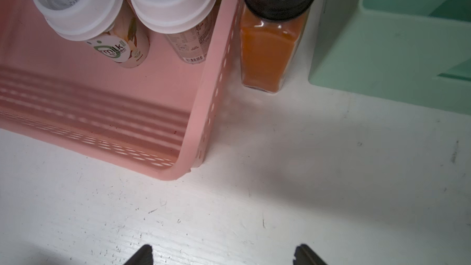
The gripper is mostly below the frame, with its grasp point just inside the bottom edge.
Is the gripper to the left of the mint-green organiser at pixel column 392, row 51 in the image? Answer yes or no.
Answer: yes
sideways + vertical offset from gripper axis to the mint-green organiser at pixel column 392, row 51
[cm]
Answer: right 12.0 centimeters, then up 9.2 centimeters
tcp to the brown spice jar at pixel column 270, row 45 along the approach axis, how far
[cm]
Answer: 8.2 centimeters
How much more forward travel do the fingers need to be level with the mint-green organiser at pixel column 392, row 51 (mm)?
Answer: 80 millimeters
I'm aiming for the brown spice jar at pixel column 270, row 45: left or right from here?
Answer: right
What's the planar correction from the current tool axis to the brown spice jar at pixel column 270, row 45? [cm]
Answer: right 3.3 centimeters, then up 9.5 centimeters
